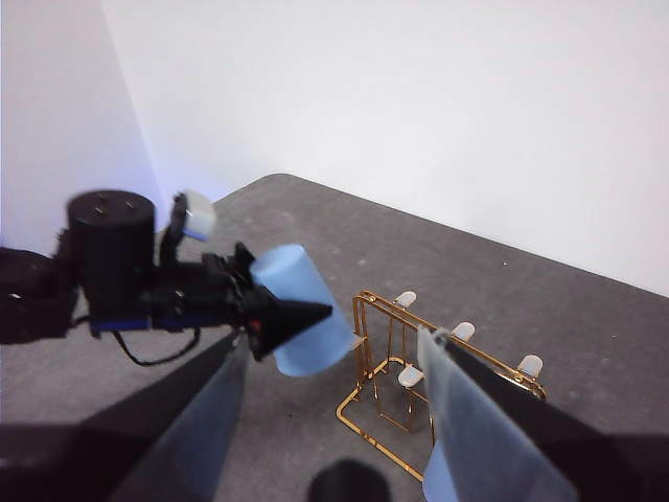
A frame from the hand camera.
est. distance the held cup at pixel [316, 348] to the spot at [182, 401] ... 380 millimetres.
the held cup at pixel [316, 348] depth estimate ... 461 millimetres.
d(the spot at [315, 17], the spot at [466, 22]) ... 308 millimetres.
estimated depth of the spot at [360, 267] ... 869 millimetres.
d(the spot at [360, 267], the spot at [39, 325]) ... 564 millimetres.
